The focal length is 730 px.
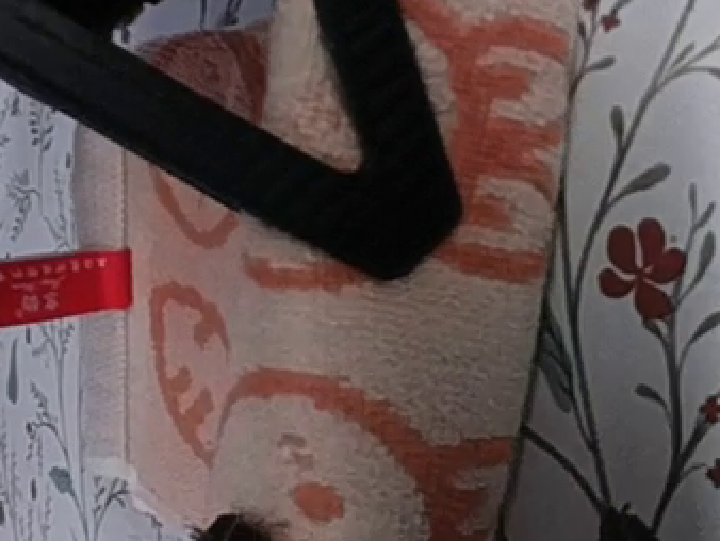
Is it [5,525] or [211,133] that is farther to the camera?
[5,525]

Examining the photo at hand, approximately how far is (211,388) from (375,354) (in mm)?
75

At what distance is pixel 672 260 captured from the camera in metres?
0.104

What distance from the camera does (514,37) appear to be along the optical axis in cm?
9.6

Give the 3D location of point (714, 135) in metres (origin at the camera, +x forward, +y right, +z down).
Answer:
(0.099, 0.053, -0.020)

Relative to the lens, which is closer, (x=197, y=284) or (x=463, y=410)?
(x=463, y=410)

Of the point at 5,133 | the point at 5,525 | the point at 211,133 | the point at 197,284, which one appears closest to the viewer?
the point at 211,133

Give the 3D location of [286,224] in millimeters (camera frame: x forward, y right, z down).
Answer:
(91, -9, -6)

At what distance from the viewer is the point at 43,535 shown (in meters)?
0.287

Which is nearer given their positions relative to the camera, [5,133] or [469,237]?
[469,237]

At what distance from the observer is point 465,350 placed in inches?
3.90

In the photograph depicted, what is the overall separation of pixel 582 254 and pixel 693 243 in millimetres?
19

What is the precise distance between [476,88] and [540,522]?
0.074 metres

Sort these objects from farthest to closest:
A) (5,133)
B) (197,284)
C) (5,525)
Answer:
1. (5,133)
2. (5,525)
3. (197,284)

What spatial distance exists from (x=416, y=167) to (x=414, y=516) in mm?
48

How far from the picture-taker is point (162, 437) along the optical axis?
17.7 centimetres

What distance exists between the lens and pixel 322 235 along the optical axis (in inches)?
3.62

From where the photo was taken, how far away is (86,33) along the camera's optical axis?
8.1cm

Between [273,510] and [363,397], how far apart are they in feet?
0.066

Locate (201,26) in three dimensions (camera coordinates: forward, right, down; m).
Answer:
(0.211, -0.050, -0.074)

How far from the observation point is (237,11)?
196 mm

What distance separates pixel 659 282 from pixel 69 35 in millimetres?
90

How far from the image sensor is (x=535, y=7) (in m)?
0.096
